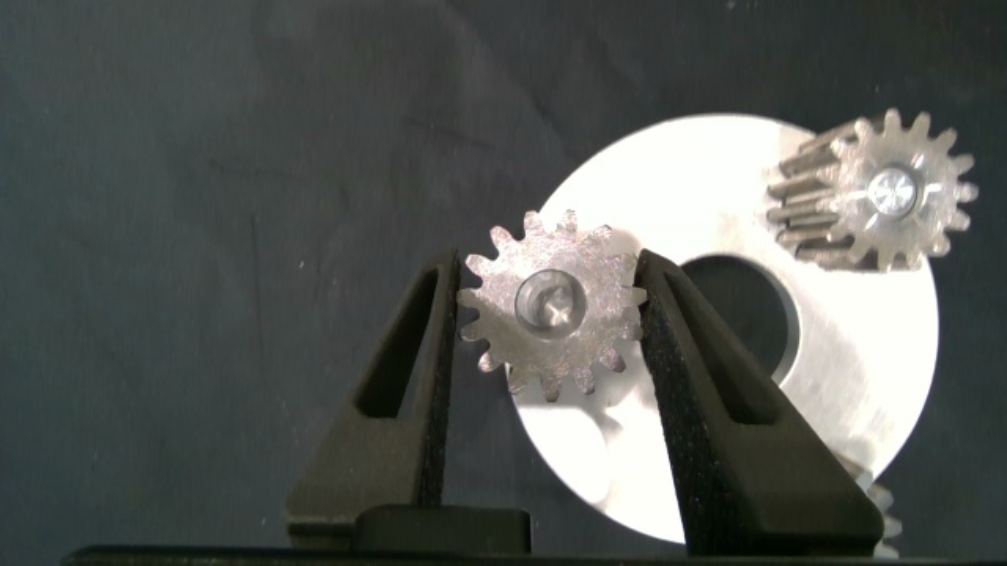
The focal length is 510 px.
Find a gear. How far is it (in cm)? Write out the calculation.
Location: (557, 297)
Edge pixels: (463, 306), (636, 306)
Size in the image = 636 - 463 = 173 px
Physical size ≈ 3.8 cm
Distance = focal length · physical size / size in the image = 510 · 3.8 / 173 = 11.2 cm
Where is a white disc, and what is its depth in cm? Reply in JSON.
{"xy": [672, 183], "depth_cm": 16.5}
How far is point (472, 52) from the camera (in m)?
0.170
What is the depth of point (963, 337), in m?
0.171
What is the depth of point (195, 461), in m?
0.175
